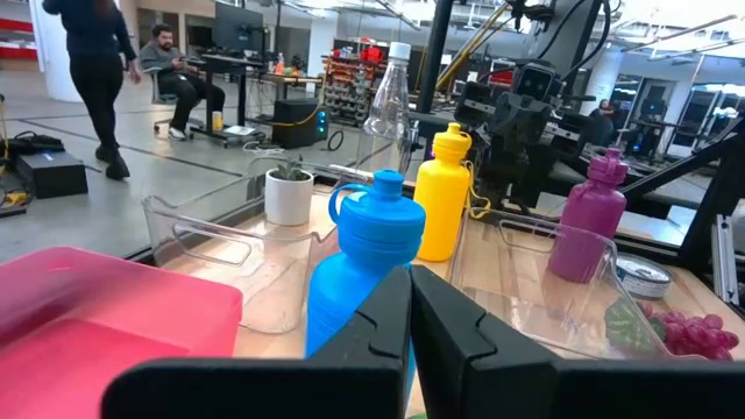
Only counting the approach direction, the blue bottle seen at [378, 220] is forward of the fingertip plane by 7.6 cm.
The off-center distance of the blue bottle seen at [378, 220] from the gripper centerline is 0.9 cm left.
